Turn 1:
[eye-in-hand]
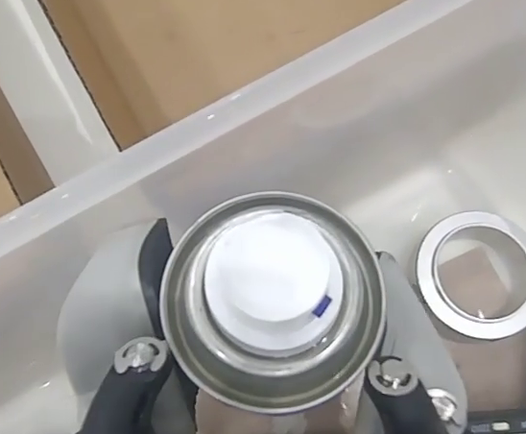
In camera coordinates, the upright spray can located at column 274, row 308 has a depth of 3.6 inches.
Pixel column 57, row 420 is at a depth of 6.8 inches.
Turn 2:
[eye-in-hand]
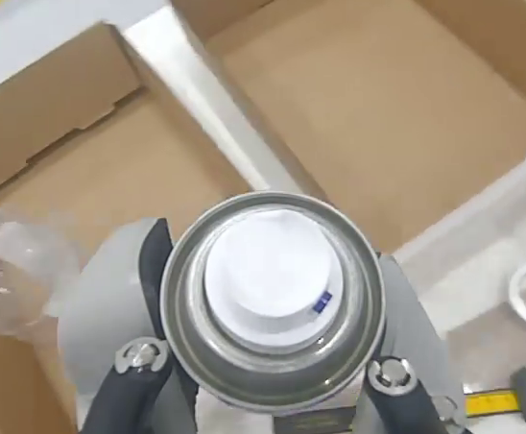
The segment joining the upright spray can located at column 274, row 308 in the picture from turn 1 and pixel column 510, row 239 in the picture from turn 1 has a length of 5.3 inches.
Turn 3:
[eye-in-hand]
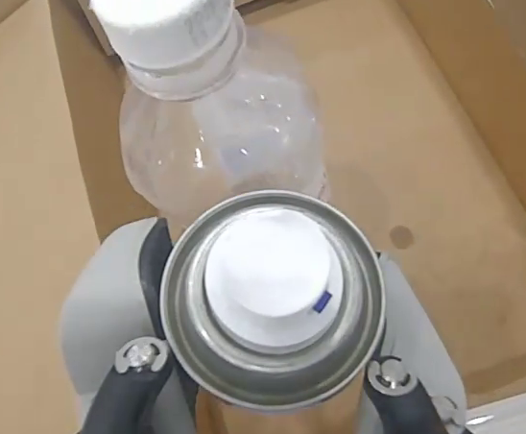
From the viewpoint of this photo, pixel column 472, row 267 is 9.6 inches away.
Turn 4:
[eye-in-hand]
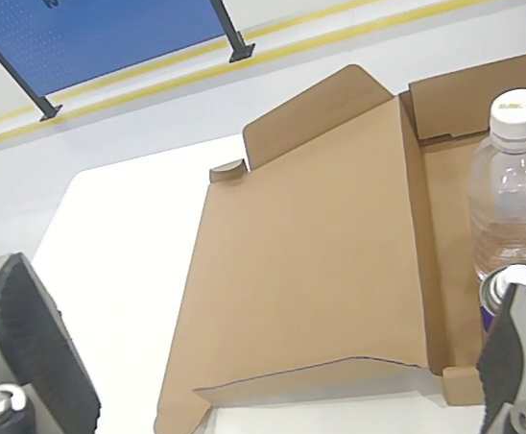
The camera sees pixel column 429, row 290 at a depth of 14.5 inches.
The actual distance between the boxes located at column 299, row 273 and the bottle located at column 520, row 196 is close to 8.2 inches.
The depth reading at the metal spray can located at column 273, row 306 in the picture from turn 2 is 3.6 inches.
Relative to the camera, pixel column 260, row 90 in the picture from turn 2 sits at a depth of 17.1 inches.
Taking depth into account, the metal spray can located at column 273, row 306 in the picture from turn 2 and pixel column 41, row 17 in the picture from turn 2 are 84.4 inches apart.
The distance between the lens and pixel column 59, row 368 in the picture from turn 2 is 13.6 inches.
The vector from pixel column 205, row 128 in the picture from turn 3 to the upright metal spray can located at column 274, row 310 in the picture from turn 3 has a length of 2.3 inches.
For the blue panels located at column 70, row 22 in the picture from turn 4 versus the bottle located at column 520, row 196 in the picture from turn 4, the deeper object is the blue panels.
